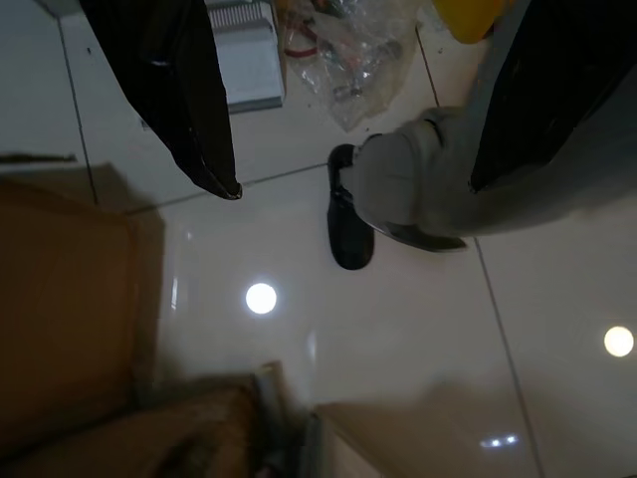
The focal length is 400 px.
From where the picture was taken, point (343, 75) is about 502 millimetres away.
In this image, point (313, 20) is behind point (521, 140) by roughly 401 millimetres.
Seen from the camera, point (170, 51) lies at a depth of 67 millimetres.
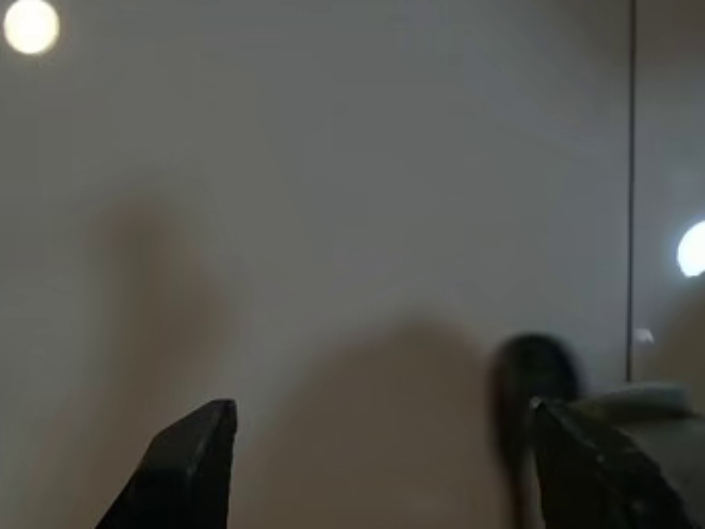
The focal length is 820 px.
From where the picture was taken, point (581, 474) is about 91 millimetres away.
Seen from the camera, point (571, 389) lies at a depth of 524 millimetres.
